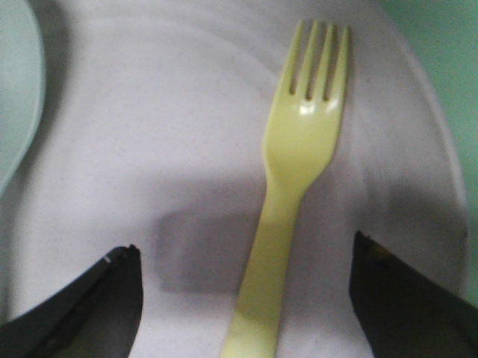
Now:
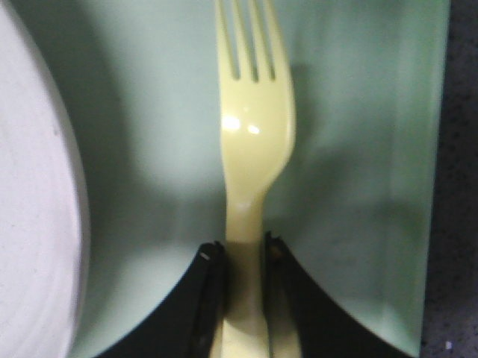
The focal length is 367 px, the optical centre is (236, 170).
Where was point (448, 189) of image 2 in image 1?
out of view
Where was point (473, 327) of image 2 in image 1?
out of view
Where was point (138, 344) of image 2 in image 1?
on the gripper
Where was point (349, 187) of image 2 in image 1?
out of view
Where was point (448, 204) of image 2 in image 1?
out of view
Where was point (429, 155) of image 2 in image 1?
out of view
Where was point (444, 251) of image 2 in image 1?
out of view
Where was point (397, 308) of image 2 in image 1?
out of view
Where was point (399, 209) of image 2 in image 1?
out of view
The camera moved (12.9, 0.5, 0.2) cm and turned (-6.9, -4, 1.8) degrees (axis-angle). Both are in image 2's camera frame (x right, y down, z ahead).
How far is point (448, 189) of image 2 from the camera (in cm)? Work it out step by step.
Match in image 1: out of view, so can't triangulate
Estimated depth: about 12.2 cm
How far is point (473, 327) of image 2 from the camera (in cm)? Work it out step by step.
Match in image 1: out of view, so can't triangulate
Estimated depth: about 12.9 cm
